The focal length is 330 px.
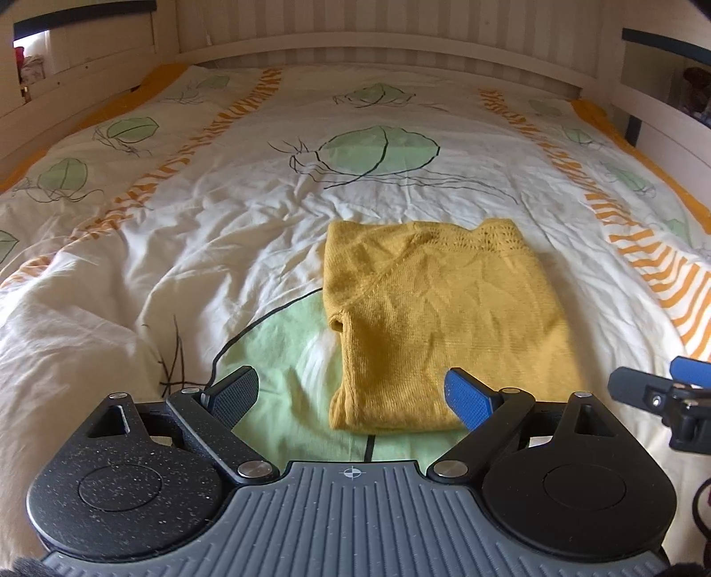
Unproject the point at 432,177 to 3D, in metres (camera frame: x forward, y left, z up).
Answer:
(0.479, -0.127, 0.184)

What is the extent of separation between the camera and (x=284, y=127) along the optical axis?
0.67 meters

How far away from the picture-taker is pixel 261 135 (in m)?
0.63

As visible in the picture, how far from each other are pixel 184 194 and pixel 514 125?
0.83 meters

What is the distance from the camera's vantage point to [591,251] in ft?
1.12

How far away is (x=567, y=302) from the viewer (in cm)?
27.5

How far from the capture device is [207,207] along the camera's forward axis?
40.4 cm

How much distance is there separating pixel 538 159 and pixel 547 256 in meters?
0.36

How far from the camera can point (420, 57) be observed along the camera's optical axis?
3.303ft

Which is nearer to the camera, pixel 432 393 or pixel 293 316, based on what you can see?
pixel 432 393

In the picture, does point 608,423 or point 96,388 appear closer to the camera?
point 608,423

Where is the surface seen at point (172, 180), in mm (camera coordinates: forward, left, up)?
(477, 301, 196)

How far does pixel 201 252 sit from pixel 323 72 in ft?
3.40

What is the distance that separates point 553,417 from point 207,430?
0.325 ft

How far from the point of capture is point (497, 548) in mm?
38

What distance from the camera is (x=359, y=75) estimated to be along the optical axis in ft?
3.27

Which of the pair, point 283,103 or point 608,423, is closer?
point 608,423

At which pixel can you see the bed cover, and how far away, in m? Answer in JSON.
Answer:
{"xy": [178, 249], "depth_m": 0.340}

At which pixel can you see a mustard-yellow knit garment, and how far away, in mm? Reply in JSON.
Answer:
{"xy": [445, 320], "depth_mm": 235}
